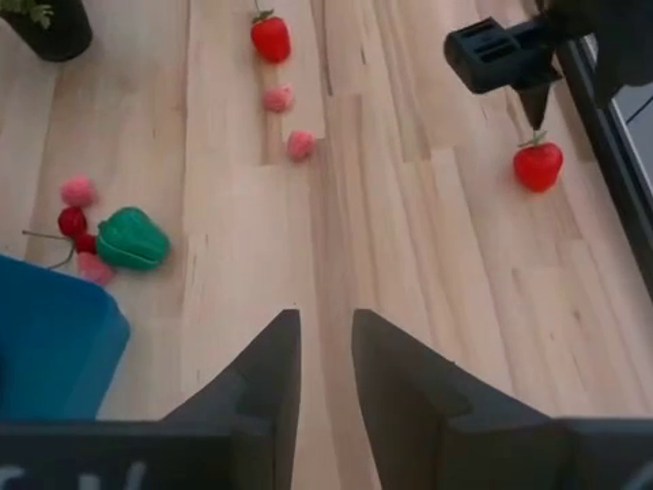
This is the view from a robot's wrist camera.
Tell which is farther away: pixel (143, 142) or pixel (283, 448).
pixel (143, 142)

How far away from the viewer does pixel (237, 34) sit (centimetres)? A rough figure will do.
47

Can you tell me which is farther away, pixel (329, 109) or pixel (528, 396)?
pixel (329, 109)

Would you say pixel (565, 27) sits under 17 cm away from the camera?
No

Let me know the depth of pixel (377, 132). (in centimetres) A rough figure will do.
43

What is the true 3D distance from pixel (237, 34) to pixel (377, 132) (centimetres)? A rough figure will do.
19

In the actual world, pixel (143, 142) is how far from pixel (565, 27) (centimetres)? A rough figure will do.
35

